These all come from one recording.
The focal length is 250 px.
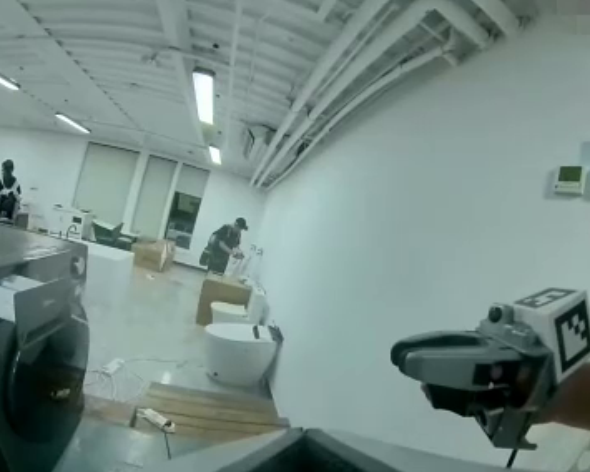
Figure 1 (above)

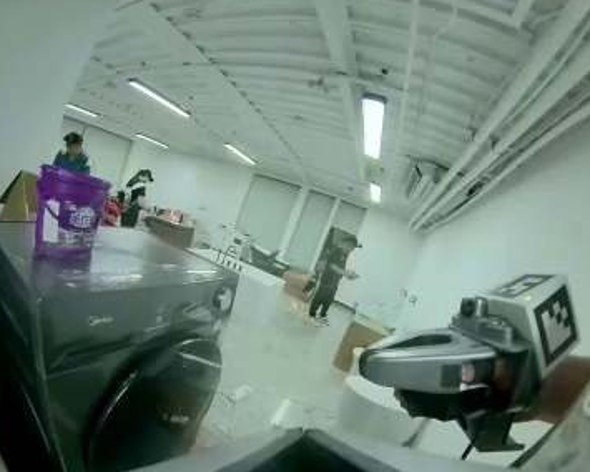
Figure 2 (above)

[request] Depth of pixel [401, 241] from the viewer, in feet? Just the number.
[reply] 16.9
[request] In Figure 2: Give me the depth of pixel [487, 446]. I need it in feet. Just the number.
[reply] 0.5
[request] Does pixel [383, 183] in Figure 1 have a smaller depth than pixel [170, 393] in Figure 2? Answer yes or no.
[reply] No.
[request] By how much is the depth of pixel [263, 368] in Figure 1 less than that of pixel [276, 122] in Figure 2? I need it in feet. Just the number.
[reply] 7.2
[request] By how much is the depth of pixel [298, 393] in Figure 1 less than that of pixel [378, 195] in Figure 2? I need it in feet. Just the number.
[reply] 11.2
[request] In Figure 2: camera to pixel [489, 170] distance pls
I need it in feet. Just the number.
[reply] 7.5
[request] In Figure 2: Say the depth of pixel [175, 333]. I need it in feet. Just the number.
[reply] 1.9
